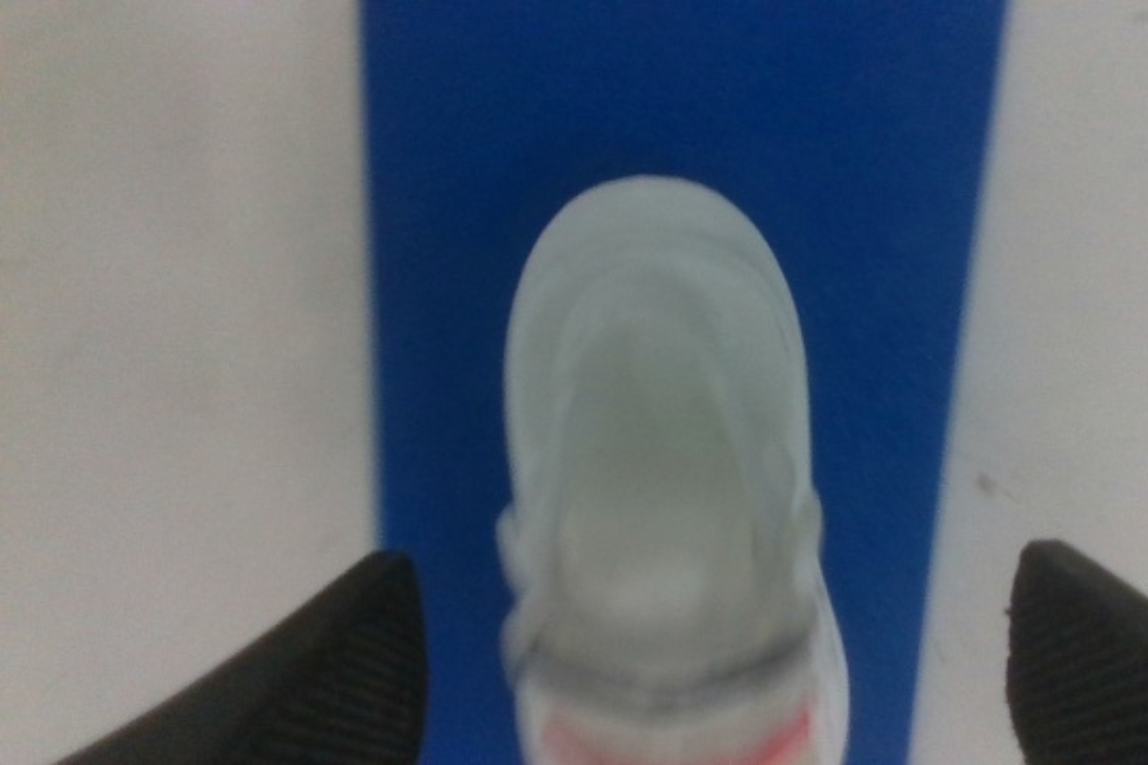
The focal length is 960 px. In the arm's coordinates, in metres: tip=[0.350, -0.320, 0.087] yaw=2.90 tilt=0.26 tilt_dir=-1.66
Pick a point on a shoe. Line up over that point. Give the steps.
Shoe: at (662, 489)
Where the gripper would land: (722, 527)
Gap right in the picture ≈ -0.010 m
Gap up in the picture ≈ 0.007 m
Picture right, in the arm's axes = (cos(yaw), sin(yaw)) = (cos(2.90), sin(2.90)) = (-0.971, 0.239)
Picture up, in the arm's axes = (-sin(yaw), cos(yaw)) = (-0.239, -0.971)
Move = gap right * picture right + gap up * picture up = -0.010 * (-0.971, 0.239) + 0.007 * (-0.239, -0.971) = (0.008, -0.009) m
New position = tip + move = (0.350, -0.320) + (0.008, -0.009) = (0.358, -0.329) m
Distance to move = sqrt(0.008^2 + (-0.009)^2) = 0.012 m
Lined up to begin with (within 0.02 m)? 0.012 < 0.02, so yes
